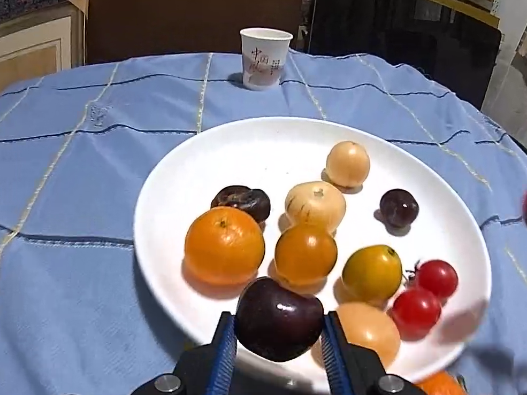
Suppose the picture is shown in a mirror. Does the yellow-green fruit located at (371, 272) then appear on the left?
yes
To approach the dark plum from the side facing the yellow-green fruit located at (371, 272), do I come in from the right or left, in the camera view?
right
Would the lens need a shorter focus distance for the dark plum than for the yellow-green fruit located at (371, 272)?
yes
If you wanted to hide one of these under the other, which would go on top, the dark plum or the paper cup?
the paper cup
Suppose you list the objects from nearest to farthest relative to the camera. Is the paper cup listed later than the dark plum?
yes
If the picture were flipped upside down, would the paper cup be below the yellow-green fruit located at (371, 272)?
yes
